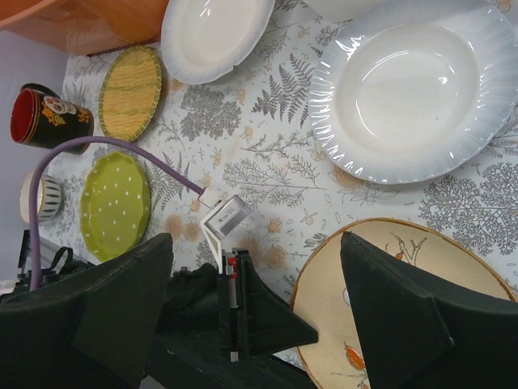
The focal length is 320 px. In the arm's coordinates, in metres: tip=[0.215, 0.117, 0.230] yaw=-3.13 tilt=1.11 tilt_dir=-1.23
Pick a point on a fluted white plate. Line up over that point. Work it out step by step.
Fluted white plate: pixel (413, 89)
Going straight down, the gripper lands at: (375, 241)
Error right in the image ≈ 0.047 m
Error up in the image ≈ 0.149 m
Image right, in the arm's axes = (cos(yaw), sin(yaw)) = (cos(-3.13), sin(-3.13)) = (-1.000, -0.012)
Image up, in the arm's axes = (-sin(yaw), cos(yaw)) = (0.012, -1.000)
Move = error right × image right + error up × image up = 0.047 × (-1.000, -0.012) + 0.149 × (0.012, -1.000) = (-0.045, -0.150) m
Target = tip + move = (0.215, 0.117) + (-0.045, -0.150) = (0.170, -0.033) m
Length of the move = √((-0.045)² + (-0.150)²) = 0.157 m
Already lined up (within 0.02 m)? 0.157 ≥ 0.02, so no
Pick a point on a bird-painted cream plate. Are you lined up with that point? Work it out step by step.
Bird-painted cream plate: pixel (325, 284)
Going straight down, the gripper lands at: (375, 241)
Error right in the image ≈ -0.048 m
Error up in the image ≈ -0.043 m
Image right, in the arm's axes = (cos(yaw), sin(yaw)) = (cos(-3.13), sin(-3.13)) = (-1.000, -0.012)
Image up, in the arm's axes = (-sin(yaw), cos(yaw)) = (0.012, -1.000)
Move = error right × image right + error up × image up = -0.048 × (-1.000, -0.012) + (-0.043) × (0.012, -1.000) = (0.047, 0.044) m
Target = tip + move = (0.215, 0.117) + (0.047, 0.044) = (0.262, 0.161) m
Length of the move = √(0.047² + 0.044²) = 0.064 m
Lined up (within 0.02 m)? 0.064 ≥ 0.02, so no
